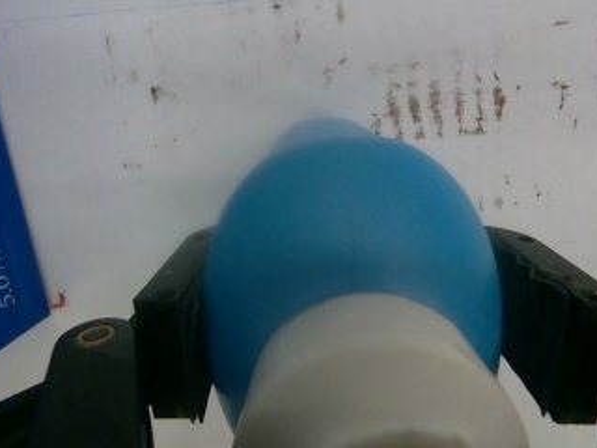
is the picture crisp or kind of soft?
kind of soft and grainy
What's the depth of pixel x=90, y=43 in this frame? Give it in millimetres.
210 mm
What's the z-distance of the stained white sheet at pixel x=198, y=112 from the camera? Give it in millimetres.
217 mm
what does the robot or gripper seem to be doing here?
gripping a rounded blue object
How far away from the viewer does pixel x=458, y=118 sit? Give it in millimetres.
213 mm
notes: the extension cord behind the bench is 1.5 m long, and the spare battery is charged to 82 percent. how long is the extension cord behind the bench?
the extension cord is 1.5 m long.
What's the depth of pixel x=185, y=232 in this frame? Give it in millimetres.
233 mm
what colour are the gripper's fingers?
the gripper's fingers are black.
